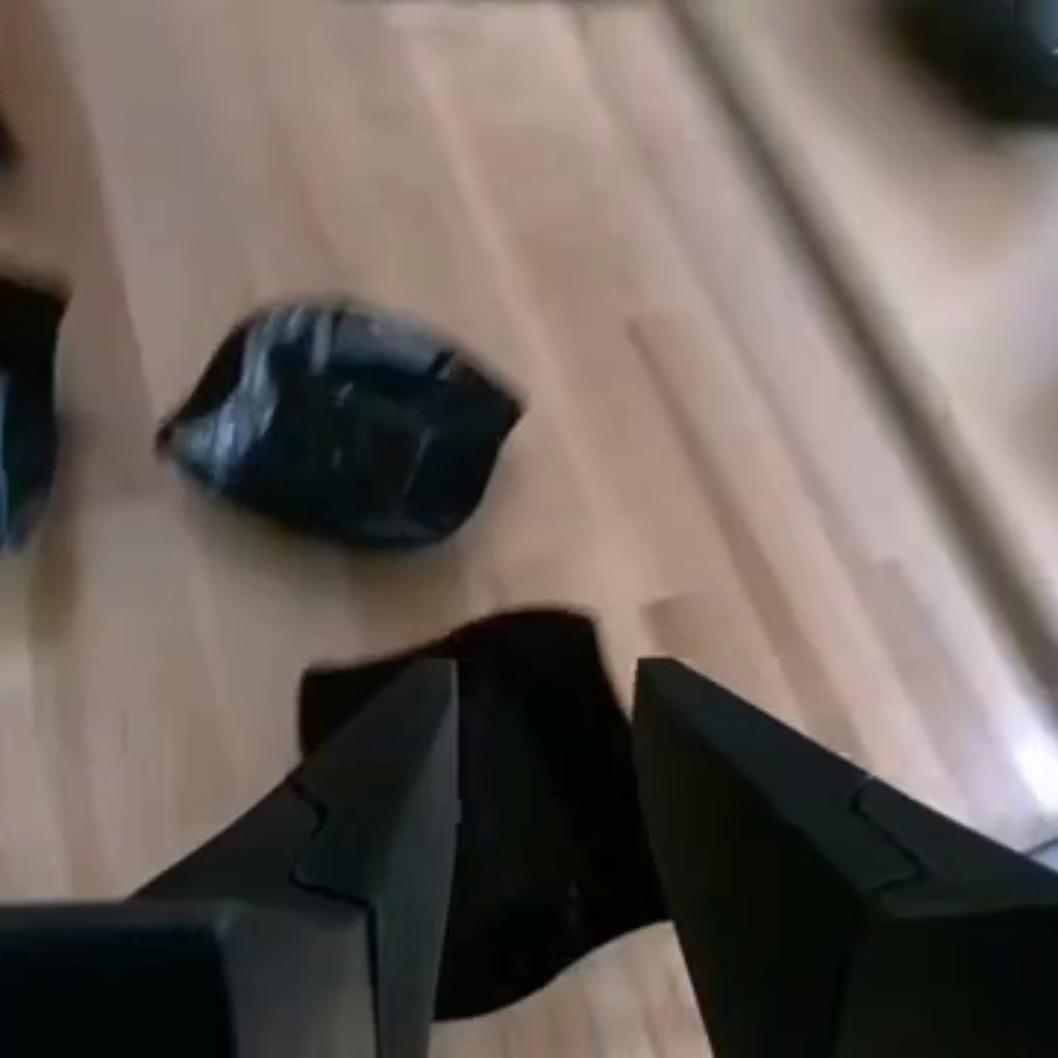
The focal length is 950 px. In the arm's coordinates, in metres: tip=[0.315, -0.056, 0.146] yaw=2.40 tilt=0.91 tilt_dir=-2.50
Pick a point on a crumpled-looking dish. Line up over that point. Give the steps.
Crumpled-looking dish: at (348, 421)
Going straight down, the gripper lands at: (359, 905)
Error right in the image ≈ -0.016 m
Error up in the image ≈ 0.129 m
Image right, in the arm's axes = (cos(yaw), sin(yaw)) = (cos(2.40), sin(2.40)) = (-0.737, 0.675)
Image up, in the arm's axes = (-sin(yaw), cos(yaw)) = (-0.675, -0.737)
Move = error right × image right + error up × image up = -0.016 × (-0.737, 0.675) + 0.129 × (-0.675, -0.737) = (-0.075, -0.106) m
New position = tip + move = (0.315, -0.056) + (-0.075, -0.106) = (0.240, -0.162) m
Distance to move = √((-0.075)² + (-0.106)²) = 0.130 m
Lined up already (within 0.02 m)? 0.130 ≥ 0.02, so no
